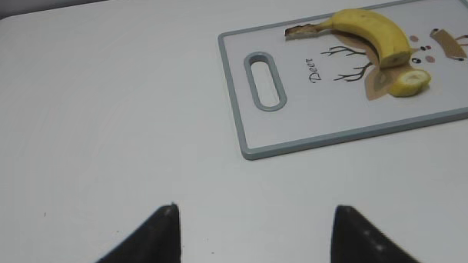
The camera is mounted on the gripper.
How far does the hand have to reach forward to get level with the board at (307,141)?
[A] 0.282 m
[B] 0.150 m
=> A
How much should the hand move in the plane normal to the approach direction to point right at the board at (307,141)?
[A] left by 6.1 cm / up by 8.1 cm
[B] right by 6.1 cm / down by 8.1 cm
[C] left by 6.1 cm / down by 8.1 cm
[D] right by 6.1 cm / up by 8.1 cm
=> B
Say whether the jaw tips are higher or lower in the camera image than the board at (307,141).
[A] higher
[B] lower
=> B
